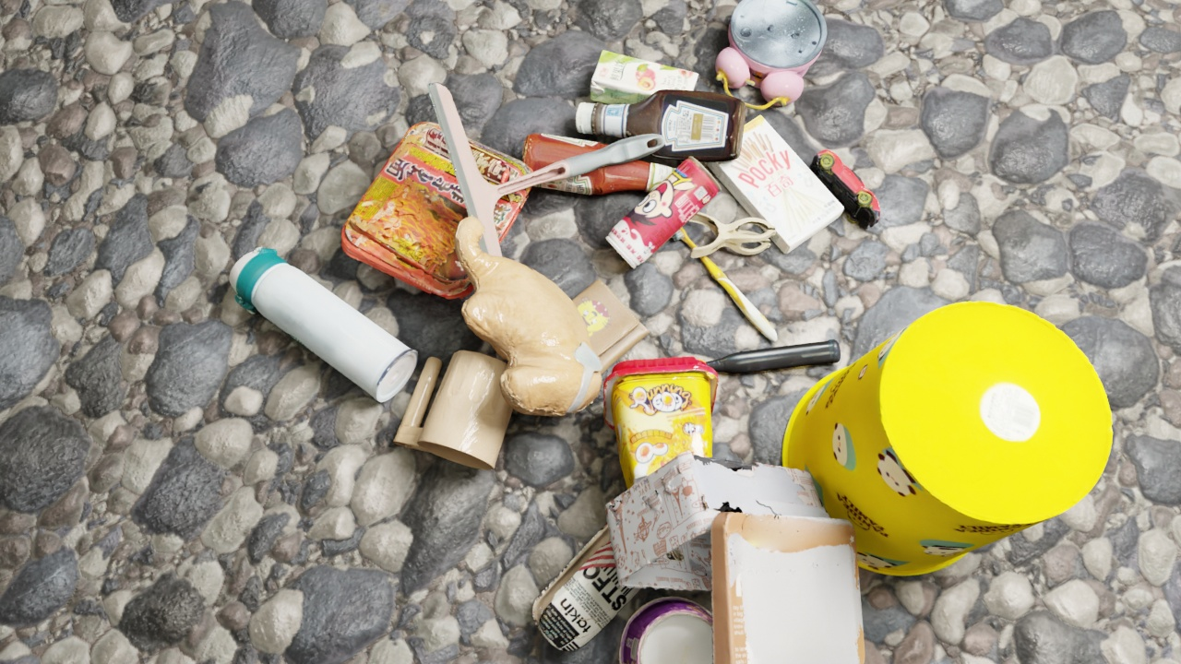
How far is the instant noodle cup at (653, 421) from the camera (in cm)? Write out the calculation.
Opposite edges: (629, 360), (629, 487)
Actual size across the view ≈ 12.8 cm
Size in pixels = 487 − 360 = 127 px
Focal length ≈ 850 px
Distance from the camera = focal length × actual size / size in pixels = 850 × 12.8 / 127 = 85.7 cm
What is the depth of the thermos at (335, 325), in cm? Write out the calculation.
Opposite edges: (235, 261), (406, 383)
Actual size across the view ≈ 23.1 cm
Size in pixels = √((406 − 235)² + (383 − 261)²) = 210 px
Distance from the camera = focal length × actual size / size in pixels = 850 × 23.1 / 210 = 93.5 cm
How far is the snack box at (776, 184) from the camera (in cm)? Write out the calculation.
Opposite edges: (744, 125), (830, 223)
Actual size across the view ≈ 15.5 cm
Size in pixels = √((830 − 744)² + (223 − 125)²) = 130 px
Distance from the camera = focal length × actual size / size in pixels = 850 × 15.5 / 130 = 101.3 cm
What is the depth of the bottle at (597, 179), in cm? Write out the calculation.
Opposite edges: (523, 151), (670, 174)
Actual size across the view ≈ 17.4 cm
Size in pixels = √((670 − 523)² + (174 − 151)²) = 149 px
Distance from the camera = focal length × actual size / size in pixels = 850 × 17.4 / 149 = 99.3 cm
